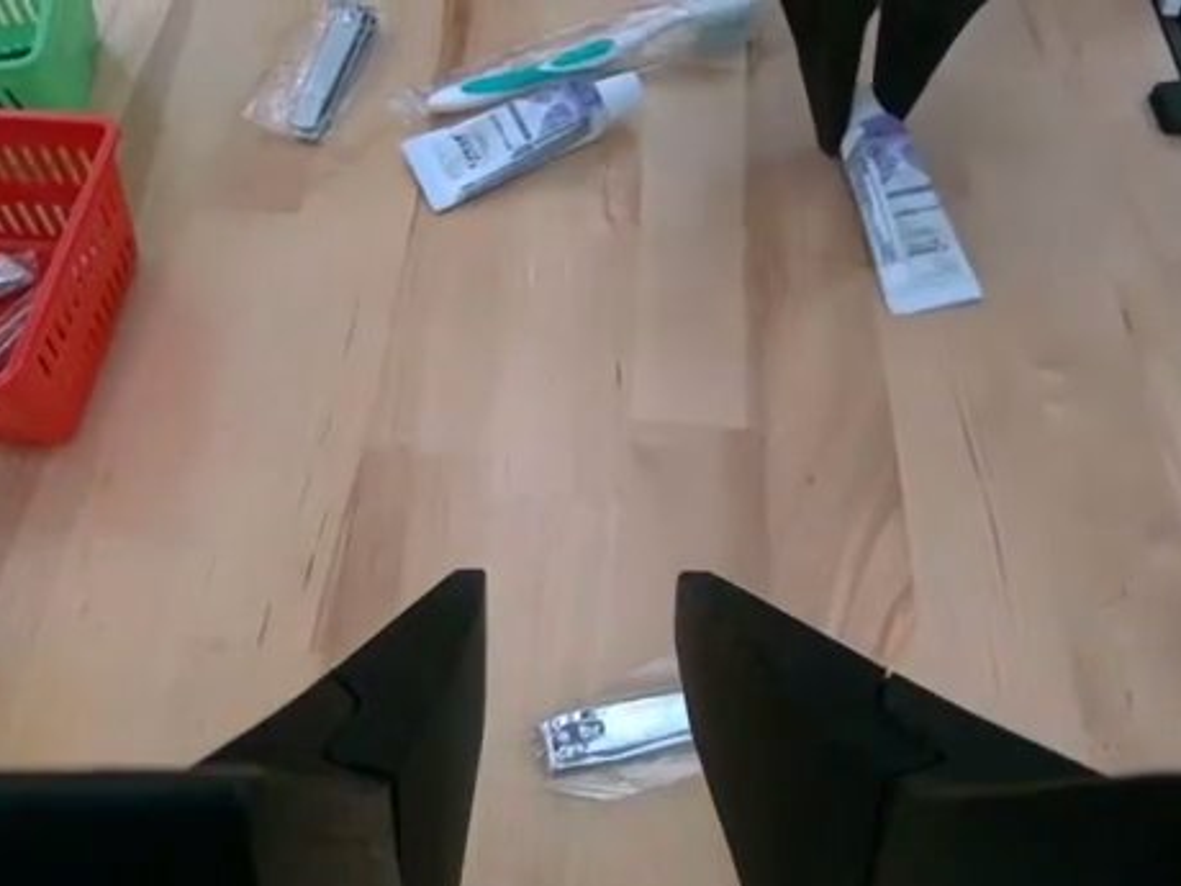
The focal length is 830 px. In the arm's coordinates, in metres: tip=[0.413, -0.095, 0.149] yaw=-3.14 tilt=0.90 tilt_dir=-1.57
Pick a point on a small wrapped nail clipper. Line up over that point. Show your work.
Small wrapped nail clipper: at (612, 735)
Spot straight below the gripper: (544, 809)
Offset right in the picture: about 0.019 m
Offset up in the picture: about 0.017 m
Picture right, in the arm's axes = (cos(yaw), sin(yaw)) = (cos(-3.14), sin(-3.14)) = (-1.000, -0.002)
Picture up, in the arm's axes = (-sin(yaw), cos(yaw)) = (0.002, -1.000)
Move = offset right * picture right + offset up * picture up = 0.019 * (-1.000, -0.002) + 0.017 * (0.002, -1.000) = (-0.019, -0.017) m
New position = tip + move = (0.413, -0.095) + (-0.019, -0.017) = (0.394, -0.112) m
Length of the move = sqrt((-0.019)^2 + (-0.017)^2) = 0.025 m
Lined up before the move (within 0.02 m)? 0.025 >= 0.02, so no
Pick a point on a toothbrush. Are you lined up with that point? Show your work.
Toothbrush: at (581, 60)
Spot straight below the gripper: (544, 809)
Offset right in the picture: about 0.019 m
Offset up in the picture: about 0.303 m
Picture right, in the arm's axes = (cos(yaw), sin(yaw)) = (cos(-3.14), sin(-3.14)) = (-1.000, -0.002)
Picture up, in the arm's axes = (-sin(yaw), cos(yaw)) = (0.002, -1.000)
Move = offset right * picture right + offset up * picture up = 0.019 * (-1.000, -0.002) + 0.303 * (0.002, -1.000) = (-0.018, -0.303) m
New position = tip + move = (0.413, -0.095) + (-0.018, -0.303) = (0.395, -0.398) m
Length of the move = sqrt((-0.018)^2 + (-0.303)^2) = 0.304 m
Lined up (within 0.02 m)? 0.304 >= 0.02, so no
